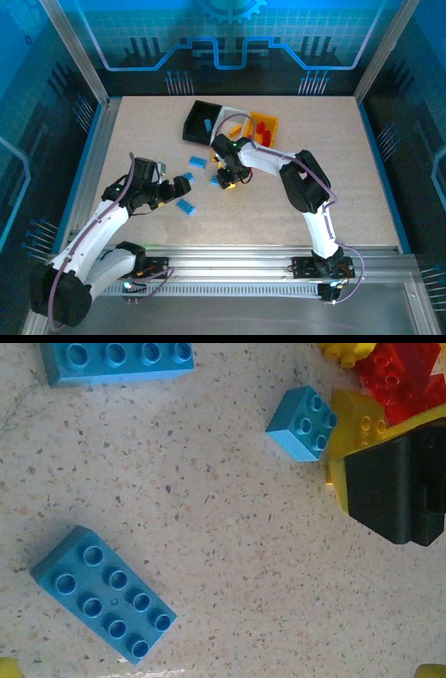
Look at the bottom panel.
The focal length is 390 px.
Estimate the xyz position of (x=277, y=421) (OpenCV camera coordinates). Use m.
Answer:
(0.032, -0.053, 0.238)

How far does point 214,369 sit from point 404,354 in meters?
0.13

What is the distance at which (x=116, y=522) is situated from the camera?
0.19 meters

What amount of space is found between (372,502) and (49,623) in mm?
178

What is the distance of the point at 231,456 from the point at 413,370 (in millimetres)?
141

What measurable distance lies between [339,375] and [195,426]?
0.398 feet

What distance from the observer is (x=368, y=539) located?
12.10 inches

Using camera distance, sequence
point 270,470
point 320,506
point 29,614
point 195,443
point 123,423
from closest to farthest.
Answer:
point 29,614 < point 123,423 < point 195,443 < point 270,470 < point 320,506

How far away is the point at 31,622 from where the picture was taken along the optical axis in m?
0.17

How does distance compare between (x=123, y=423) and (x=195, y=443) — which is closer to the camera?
(x=123, y=423)

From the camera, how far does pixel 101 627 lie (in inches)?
6.72

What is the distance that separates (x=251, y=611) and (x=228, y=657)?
0.03m

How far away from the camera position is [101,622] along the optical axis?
171 millimetres

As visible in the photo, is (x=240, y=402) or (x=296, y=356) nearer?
(x=240, y=402)

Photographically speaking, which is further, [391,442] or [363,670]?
[363,670]

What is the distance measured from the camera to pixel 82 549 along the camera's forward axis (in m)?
0.16

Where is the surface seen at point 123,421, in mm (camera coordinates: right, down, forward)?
(-48, -43, 191)

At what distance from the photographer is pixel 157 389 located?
20.0 centimetres

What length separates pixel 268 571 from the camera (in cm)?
25.1

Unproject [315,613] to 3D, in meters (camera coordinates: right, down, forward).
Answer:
(0.067, 0.074, 0.280)

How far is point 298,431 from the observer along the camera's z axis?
230 millimetres

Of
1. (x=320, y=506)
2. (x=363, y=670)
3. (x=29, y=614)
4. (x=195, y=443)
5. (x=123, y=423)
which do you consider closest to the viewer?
(x=29, y=614)

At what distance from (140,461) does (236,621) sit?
0.11 metres
